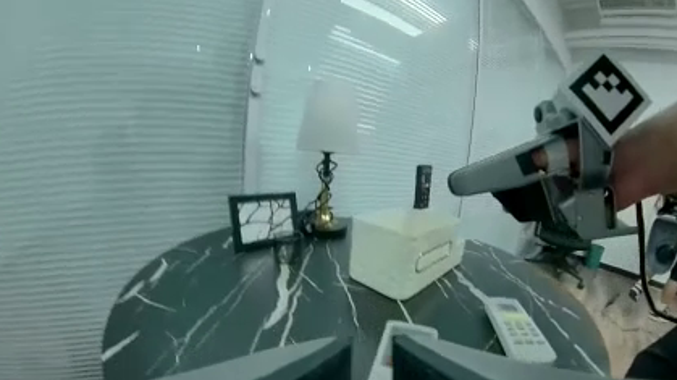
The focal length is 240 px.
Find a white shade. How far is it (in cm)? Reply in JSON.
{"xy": [332, 110], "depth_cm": 51.6}
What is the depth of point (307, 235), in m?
0.581
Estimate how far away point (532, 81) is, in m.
1.660
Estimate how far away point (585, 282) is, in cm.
212.1
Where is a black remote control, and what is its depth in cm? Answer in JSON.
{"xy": [420, 199], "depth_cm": 50.2}
